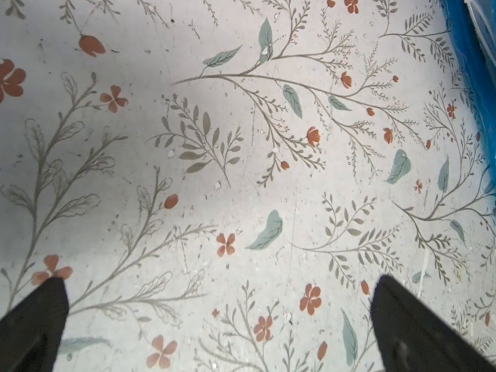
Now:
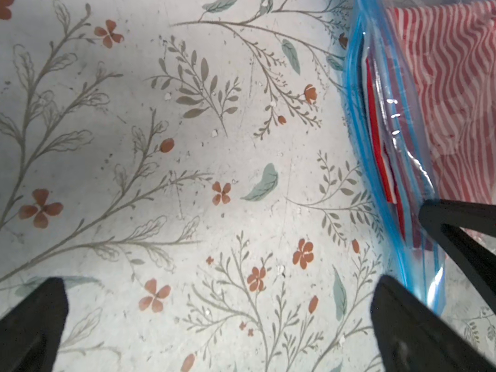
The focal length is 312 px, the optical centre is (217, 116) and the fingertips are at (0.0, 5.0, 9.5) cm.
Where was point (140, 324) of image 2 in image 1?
out of view
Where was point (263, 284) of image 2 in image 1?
[270, 334]
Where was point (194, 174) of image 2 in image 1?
[198, 228]
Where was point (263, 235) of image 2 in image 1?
[269, 283]
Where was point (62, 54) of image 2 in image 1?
[70, 123]
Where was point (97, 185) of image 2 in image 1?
[105, 246]
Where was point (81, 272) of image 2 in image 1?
[90, 333]
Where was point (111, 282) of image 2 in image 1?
[119, 341]
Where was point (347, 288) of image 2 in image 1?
[357, 331]
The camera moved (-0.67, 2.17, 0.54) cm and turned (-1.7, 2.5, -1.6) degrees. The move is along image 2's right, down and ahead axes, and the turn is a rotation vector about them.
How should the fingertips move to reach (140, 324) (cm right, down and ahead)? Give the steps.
In image 1: out of view, so can't triangulate
Depth ~ 13.8 cm
Right of the camera ~ -3.4 cm
Down from the camera ~ 8.6 cm
Offset = (right, down, depth) - fingertips = (-3.4, 8.6, 13.8) - (0.0, 5.0, 9.5) = (-3.4, 3.6, 4.3) cm
Is that point where the fingertips would close? no
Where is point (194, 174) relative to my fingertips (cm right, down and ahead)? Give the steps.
In image 1: (198, 228)
Lens distortion: small, but non-square pixels can throw off triangulation
Depth ~ 15.8 cm
Right of the camera = (x - centre x) * depth / focal length = (194 - 217) * 15.8 / 312 = -1.2 cm
Down from the camera = (y - centre y) * depth / focal length = (174 - 116) * 15.8 / 312 = 2.9 cm
Offset = (right, down, depth) - fingertips = (-1.2, 2.9, 15.8) - (0.0, 5.0, 9.5) = (-1.2, -2.1, 6.3) cm
Is that point where the fingertips would close? no
